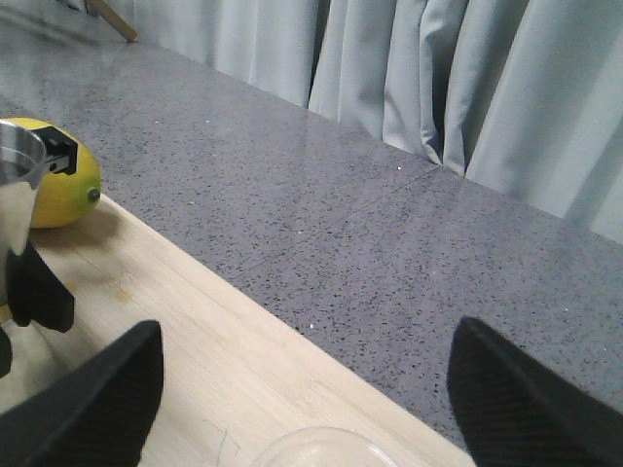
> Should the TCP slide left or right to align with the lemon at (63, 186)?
Going by the photo, left.
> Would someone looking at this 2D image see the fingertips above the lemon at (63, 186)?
No.
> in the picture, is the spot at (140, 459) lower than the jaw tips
Yes.
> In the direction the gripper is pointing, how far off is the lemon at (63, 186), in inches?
Looks like 6.4 inches.
